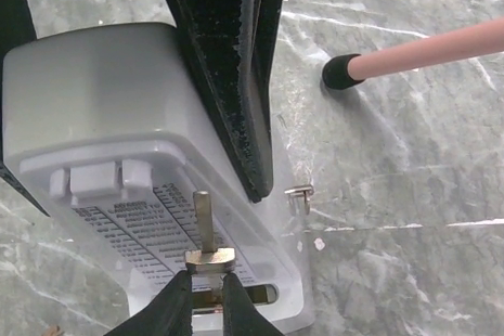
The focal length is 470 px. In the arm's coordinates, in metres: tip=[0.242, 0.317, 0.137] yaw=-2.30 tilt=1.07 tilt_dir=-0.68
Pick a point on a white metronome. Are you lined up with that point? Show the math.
White metronome: at (114, 151)
Going straight down, the gripper lands at: (233, 300)
Error right in the image ≈ -0.009 m
Error up in the image ≈ 0.019 m
Image right, in the arm's axes = (cos(yaw), sin(yaw)) = (cos(-2.30), sin(-2.30)) = (-0.666, -0.746)
Image up, in the arm's axes = (-sin(yaw), cos(yaw)) = (0.746, -0.666)
Move = error right · image right + error up · image up = -0.009 · (-0.666, -0.746) + 0.019 · (0.746, -0.666) = (0.020, -0.006) m
New position = tip + move = (0.242, 0.317) + (0.020, -0.006) = (0.262, 0.311) m
Distance to move = √(0.020² + (-0.006)²) = 0.021 m
Lined up (within 0.02 m)? 0.021 ≥ 0.02, so no
